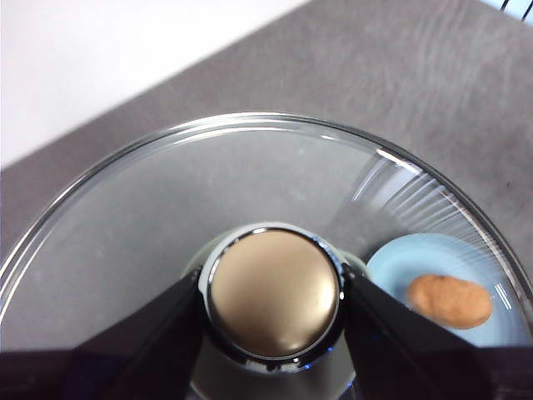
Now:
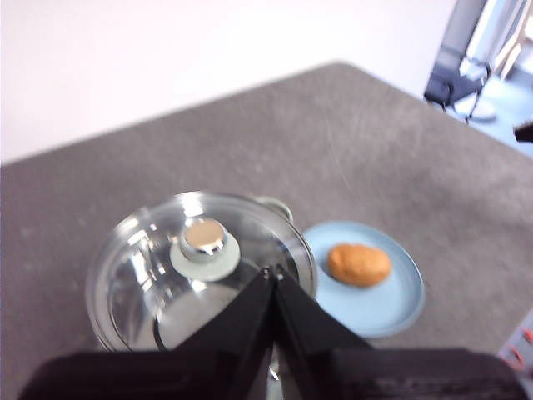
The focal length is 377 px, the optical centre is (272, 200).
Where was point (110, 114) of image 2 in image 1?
[107, 88]
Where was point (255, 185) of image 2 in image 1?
[300, 177]
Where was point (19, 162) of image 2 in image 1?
[12, 167]
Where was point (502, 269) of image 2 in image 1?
out of view
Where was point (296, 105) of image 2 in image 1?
[340, 38]
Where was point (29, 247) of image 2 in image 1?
[45, 291]
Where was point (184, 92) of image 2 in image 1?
[194, 39]
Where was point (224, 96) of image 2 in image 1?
[245, 34]
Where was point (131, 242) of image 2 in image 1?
hidden
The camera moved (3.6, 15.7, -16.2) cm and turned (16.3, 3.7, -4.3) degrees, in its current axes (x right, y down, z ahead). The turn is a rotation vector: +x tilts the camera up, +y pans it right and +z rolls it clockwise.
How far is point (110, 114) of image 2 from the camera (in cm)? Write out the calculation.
Match in image 1: (107, 88)
Lens distortion: small
Without the rotation = (107, 88) rotated by (-16.3, -3.7, 4.3) degrees = (90, 184)
Parallax in y = 184 − 114 = 70 px
Pixels from centre = 184 − 200 = -16 px
Depth = (focal length × move down − pixels from centre × move ahead) ÷ parallax = (377 × 15.7 − (-16) × (-16.2)) ÷ 70 = (5918.9 − 259.2) ÷ 70 = 5659.7 ÷ 70 = 80.9 cm
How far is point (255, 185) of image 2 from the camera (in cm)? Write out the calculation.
Match in image 1: (300, 177)
Lens distortion: small
Without the rotation = (300, 177) rotated by (-16.3, -3.7, 4.3) degrees = (273, 287)
Parallax in y = 287 − 185 = 102 px
Pixels from centre = 287 − 200 = 87 px
Depth = (focal length × move down − pixels from centre × move ahead) ÷ parallax = (377 × 15.7 − 87 × (-16.2)) ÷ 102 = (5918.9 − (-1409.4)) ÷ 102 = 7328.3 ÷ 102 = 71.8 cm
